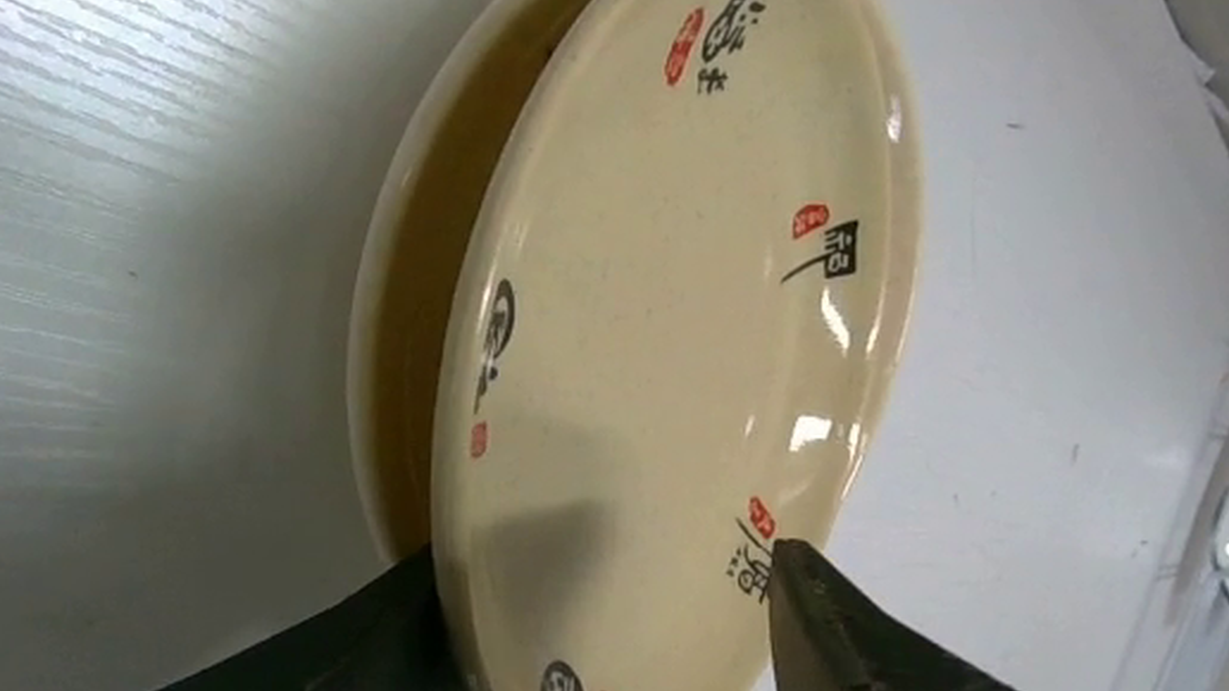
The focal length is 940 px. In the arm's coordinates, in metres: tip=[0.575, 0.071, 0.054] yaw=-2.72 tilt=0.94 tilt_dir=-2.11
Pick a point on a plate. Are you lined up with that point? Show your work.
Plate: at (679, 313)
Where the gripper would land, going straight down: (547, 523)
Error right in the picture ≈ 0.040 m
Error up in the picture ≈ 0.028 m
Picture right, in the arm's axes = (cos(yaw), sin(yaw)) = (cos(-2.72), sin(-2.72)) = (-0.912, -0.409)
Picture up, in the arm's axes = (-sin(yaw), cos(yaw)) = (0.409, -0.912)
Move = error right * picture right + error up * picture up = 0.040 * (-0.912, -0.409) + 0.028 * (0.409, -0.912) = (-0.025, -0.042) m
Goal = tip + move = (0.575, 0.071) + (-0.025, -0.042) = (0.550, 0.029) m
Length of the move = sqrt((-0.025)^2 + (-0.042)^2) = 0.049 m
Lined up (within 0.02 m)? 0.049 >= 0.02, so no
